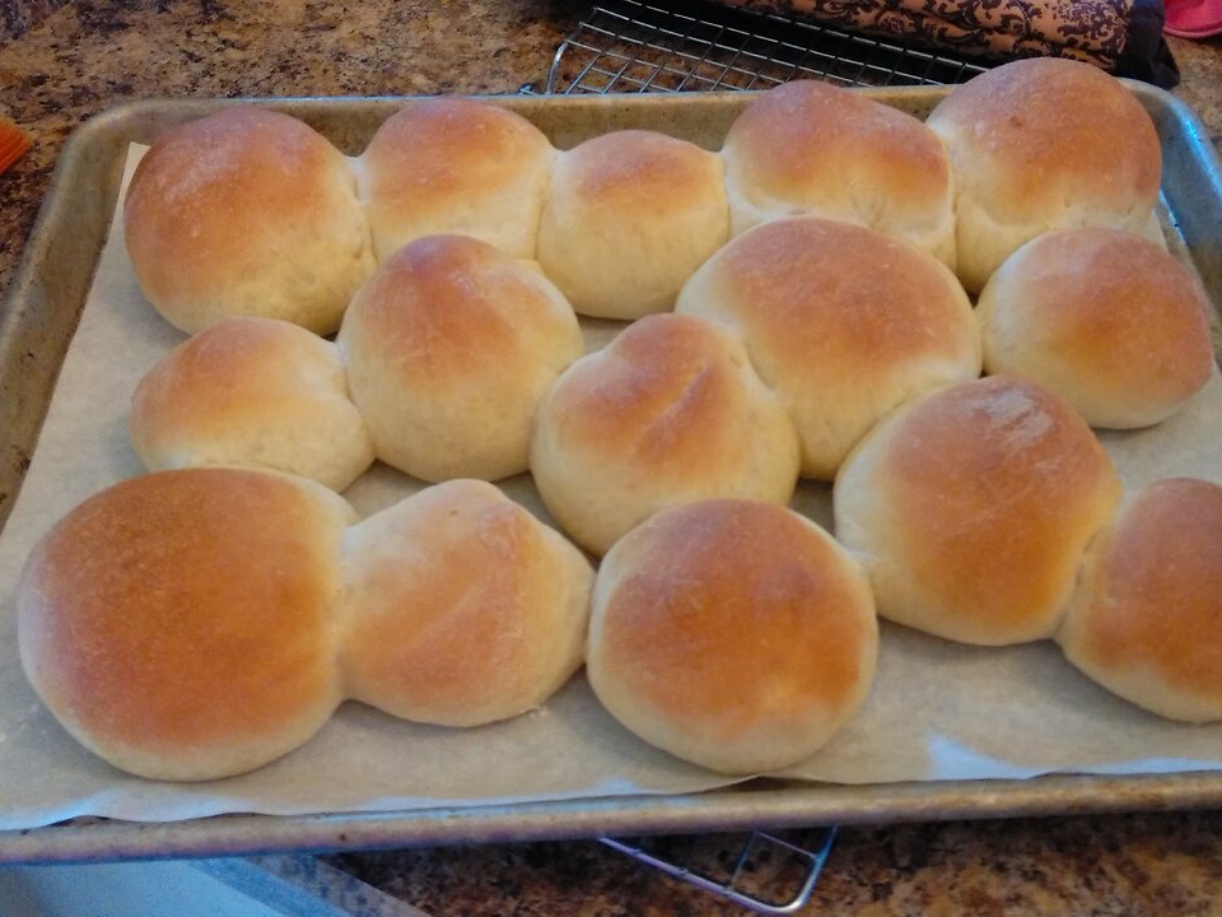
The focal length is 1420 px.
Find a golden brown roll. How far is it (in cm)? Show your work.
Position in the image: (187, 619)
Opposite edges: (43, 701), (353, 515)
Size in the image = √((353 − 43)² + (701 − 515)²) = 362 px
True size ≈ 9.8 cm
Depth = focal length × true size / size in the image = 1420 × 9.8 / 362 = 38.4 cm
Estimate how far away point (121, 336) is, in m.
0.50
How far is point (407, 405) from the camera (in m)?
0.44
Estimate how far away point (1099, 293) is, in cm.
46.1
